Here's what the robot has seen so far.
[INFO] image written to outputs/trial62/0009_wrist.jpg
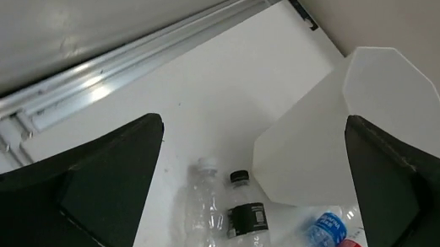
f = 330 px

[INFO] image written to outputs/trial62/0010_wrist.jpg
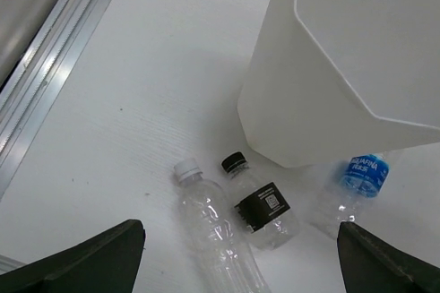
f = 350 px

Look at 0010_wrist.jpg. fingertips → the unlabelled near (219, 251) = 29.1 centimeters
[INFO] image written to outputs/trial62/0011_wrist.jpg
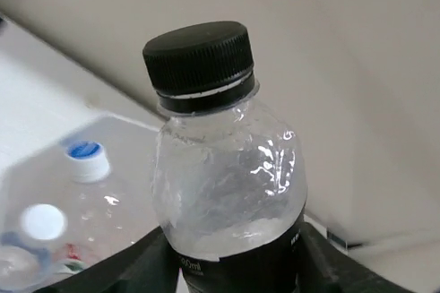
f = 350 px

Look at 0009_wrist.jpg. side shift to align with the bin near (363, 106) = 16.6 centimeters to the right
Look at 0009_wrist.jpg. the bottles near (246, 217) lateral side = left
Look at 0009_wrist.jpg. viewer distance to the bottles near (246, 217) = 50.8 centimeters
